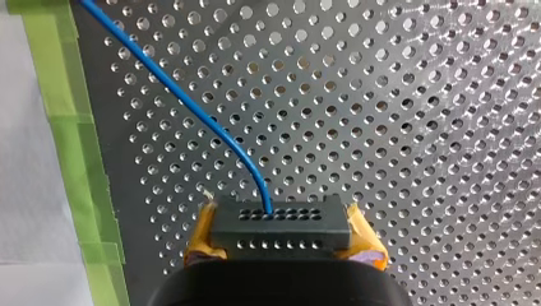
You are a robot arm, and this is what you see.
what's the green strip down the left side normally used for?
sticking or masking things
what is distance of point (x=351, y=265) to the camera
In m, please. Use a full sentence.
Point (x=351, y=265) appears at a camera distance of 0.080 metres.
Which one's further back, the black connector near (x=281, y=228) or point (x=50, y=31)? Use a full sentence.
Between the black connector near (x=281, y=228) and point (x=50, y=31), the object deeper in the scene is point (x=50, y=31).
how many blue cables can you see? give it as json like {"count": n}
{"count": 1}
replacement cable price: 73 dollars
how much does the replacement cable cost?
the replacement cable costs 73 dollars.
What's the depth to point (x=294, y=222)? In m, please. Use a full sentence.
The z-distance from the camera to point (x=294, y=222) is 0.117 metres.
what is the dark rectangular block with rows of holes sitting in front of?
a perforated metal sheet
